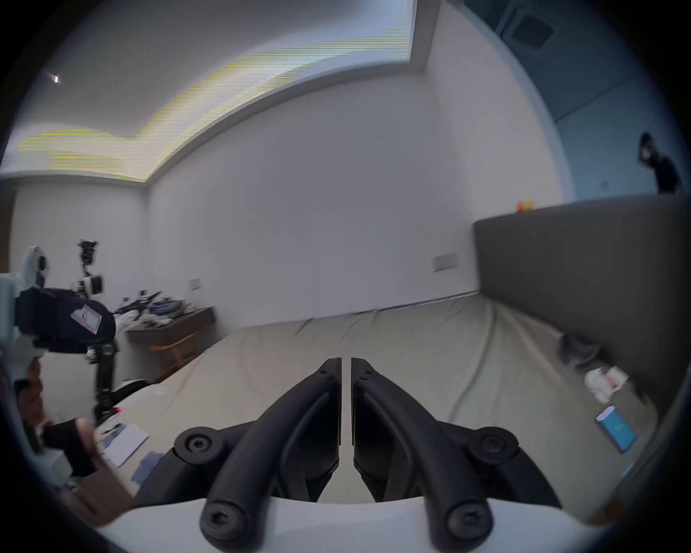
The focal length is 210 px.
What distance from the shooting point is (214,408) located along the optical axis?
596 millimetres

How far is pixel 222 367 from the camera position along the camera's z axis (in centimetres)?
94.6

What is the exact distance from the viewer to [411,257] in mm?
1397

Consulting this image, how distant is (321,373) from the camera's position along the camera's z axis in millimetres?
90

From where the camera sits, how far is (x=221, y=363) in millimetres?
995

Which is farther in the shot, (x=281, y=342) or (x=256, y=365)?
(x=281, y=342)

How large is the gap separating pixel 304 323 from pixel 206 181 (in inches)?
62.12

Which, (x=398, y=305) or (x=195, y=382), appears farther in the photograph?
(x=398, y=305)

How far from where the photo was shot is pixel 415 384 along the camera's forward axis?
615 mm

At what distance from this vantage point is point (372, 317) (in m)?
1.35

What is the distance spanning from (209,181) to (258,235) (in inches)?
31.34

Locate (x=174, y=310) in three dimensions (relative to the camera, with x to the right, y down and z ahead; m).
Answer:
(-1.555, 0.309, 1.425)

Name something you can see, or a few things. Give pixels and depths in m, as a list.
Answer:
- dark side table [174, 332]: 1.204 m

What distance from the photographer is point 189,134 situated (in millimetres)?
1315

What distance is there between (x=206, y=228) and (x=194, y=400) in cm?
147.3

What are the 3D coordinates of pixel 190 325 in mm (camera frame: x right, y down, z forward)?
(-1303, 407, 1377)

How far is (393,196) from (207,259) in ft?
5.48

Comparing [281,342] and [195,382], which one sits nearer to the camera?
[195,382]
